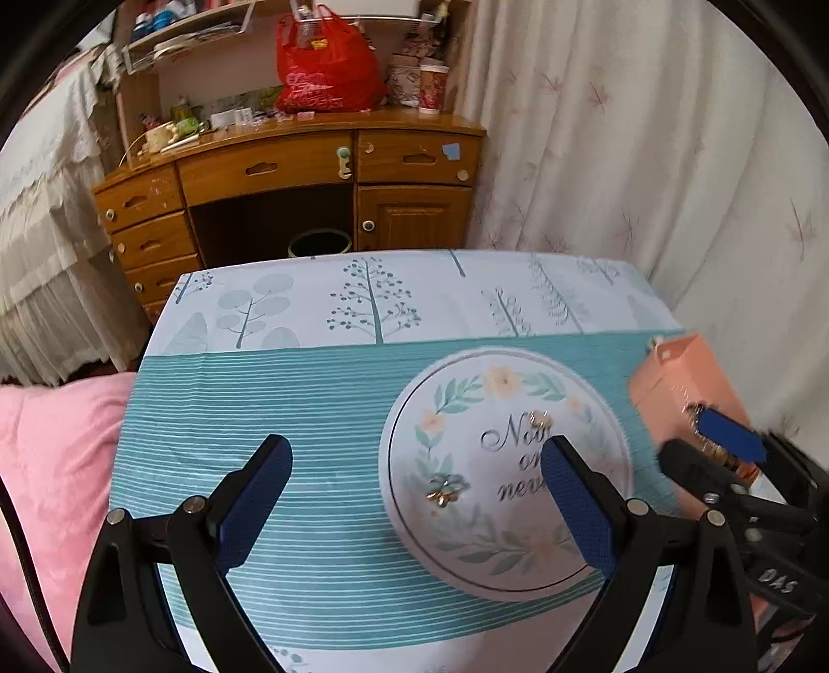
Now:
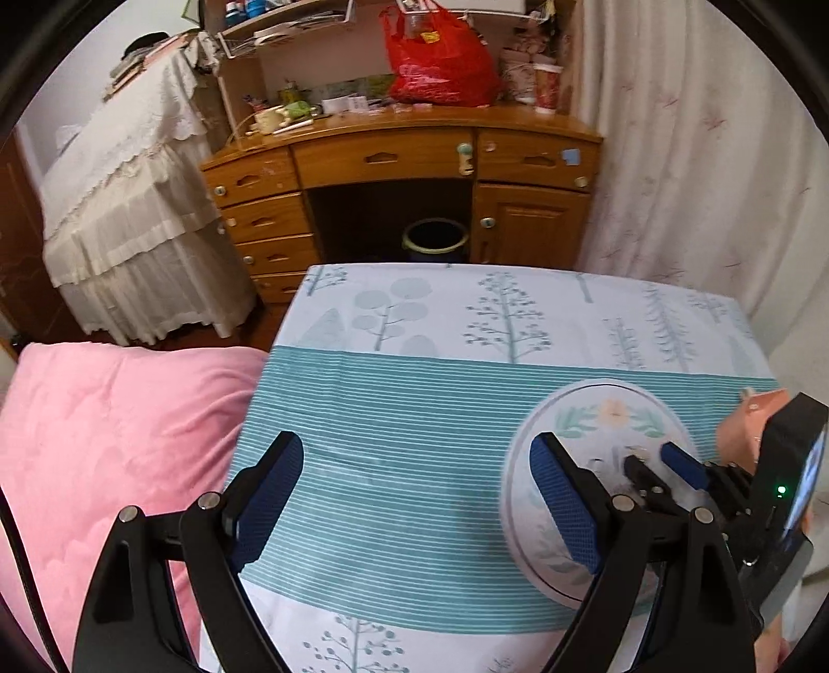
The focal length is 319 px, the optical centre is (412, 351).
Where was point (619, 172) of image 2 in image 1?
[501, 161]
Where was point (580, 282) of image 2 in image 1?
[452, 258]
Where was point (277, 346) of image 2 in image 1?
[146, 356]
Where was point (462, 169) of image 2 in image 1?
[341, 173]
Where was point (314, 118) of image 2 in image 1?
[201, 133]
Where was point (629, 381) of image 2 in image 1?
[515, 347]
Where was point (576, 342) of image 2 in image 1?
[451, 315]
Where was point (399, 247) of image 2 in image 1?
hidden
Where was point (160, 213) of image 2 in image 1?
[55, 242]
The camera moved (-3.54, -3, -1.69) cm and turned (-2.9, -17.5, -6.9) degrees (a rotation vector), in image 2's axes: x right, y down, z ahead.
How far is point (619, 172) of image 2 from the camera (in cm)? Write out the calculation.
Same point in image 1: (501, 161)
Lens distortion: too large to triangulate
Depth by eye ~ 56.5 cm
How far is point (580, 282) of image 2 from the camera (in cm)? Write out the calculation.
Same point in image 1: (452, 258)
Lens distortion: too large to triangulate
Depth by eye ~ 34.1 cm
